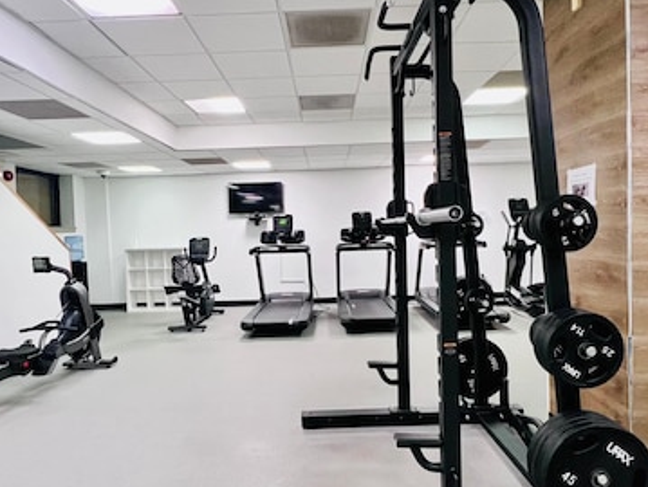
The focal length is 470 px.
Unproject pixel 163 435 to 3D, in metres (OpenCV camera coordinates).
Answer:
(-1.20, 1.43, 3.49)

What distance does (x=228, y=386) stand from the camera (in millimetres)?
4626

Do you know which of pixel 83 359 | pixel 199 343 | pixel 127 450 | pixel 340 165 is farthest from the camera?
pixel 340 165

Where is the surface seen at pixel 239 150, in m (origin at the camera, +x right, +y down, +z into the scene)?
(-1.28, -1.38, 7.00)

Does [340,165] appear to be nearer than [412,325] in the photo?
No

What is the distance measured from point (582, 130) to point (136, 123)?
4.41 metres

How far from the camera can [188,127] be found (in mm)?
6651

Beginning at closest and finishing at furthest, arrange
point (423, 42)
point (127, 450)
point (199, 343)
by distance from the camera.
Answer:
1. point (127, 450)
2. point (423, 42)
3. point (199, 343)

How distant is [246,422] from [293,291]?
19.9 feet

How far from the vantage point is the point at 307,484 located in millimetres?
2748

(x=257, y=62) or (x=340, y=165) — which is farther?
(x=340, y=165)

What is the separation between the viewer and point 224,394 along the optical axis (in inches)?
174

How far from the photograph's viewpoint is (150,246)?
9687 mm

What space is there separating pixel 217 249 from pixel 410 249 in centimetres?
433

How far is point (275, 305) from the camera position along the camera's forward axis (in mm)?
8370

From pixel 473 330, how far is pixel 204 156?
5532mm

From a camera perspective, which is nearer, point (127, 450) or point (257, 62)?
point (127, 450)

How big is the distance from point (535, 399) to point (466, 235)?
2.12 metres

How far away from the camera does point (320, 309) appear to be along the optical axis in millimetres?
9007

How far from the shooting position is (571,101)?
285 centimetres

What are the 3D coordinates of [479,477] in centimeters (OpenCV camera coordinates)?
(92, 140, 284)

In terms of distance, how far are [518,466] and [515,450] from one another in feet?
0.53

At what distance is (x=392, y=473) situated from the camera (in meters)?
2.85
